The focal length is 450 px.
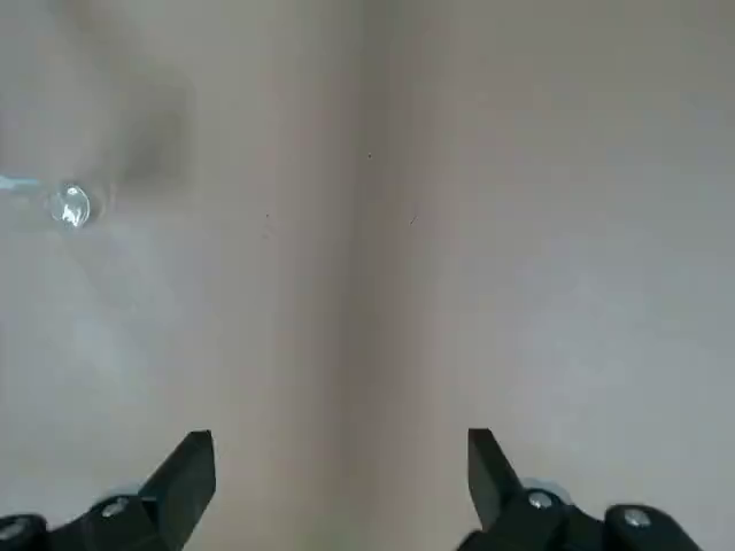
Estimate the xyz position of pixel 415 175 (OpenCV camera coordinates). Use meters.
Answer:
(0.060, -0.132, 0.575)

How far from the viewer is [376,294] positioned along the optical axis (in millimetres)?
596

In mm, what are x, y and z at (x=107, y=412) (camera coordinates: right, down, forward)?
(-372, 193, 628)

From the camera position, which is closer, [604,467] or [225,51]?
[225,51]

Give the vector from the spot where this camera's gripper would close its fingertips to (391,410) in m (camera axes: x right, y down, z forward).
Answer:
(0.039, 0.130, 0.461)

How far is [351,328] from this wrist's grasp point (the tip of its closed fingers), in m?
0.45

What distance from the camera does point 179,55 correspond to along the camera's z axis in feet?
1.85

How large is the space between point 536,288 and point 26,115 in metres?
0.71

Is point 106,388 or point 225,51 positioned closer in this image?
point 225,51

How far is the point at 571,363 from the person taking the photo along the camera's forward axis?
1.972 ft

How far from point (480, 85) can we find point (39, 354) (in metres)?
0.70

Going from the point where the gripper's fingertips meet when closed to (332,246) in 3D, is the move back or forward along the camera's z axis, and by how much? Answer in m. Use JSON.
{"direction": "forward", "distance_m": 0.434}

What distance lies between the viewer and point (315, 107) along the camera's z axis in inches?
22.33

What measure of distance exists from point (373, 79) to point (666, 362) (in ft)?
1.77

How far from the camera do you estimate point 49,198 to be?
0.59 metres

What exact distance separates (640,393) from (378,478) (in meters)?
0.38

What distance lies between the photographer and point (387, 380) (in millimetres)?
611

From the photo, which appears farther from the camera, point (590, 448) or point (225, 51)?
point (590, 448)

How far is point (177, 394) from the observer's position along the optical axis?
2.040 feet

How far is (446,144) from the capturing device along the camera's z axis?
1.865ft

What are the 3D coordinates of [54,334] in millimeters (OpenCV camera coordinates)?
(-439, 80, 615)

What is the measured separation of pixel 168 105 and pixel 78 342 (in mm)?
349

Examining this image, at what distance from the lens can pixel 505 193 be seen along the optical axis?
574mm

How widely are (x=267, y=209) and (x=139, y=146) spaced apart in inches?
7.33

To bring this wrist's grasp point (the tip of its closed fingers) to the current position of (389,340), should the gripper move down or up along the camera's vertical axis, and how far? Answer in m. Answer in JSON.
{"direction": "down", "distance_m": 0.031}
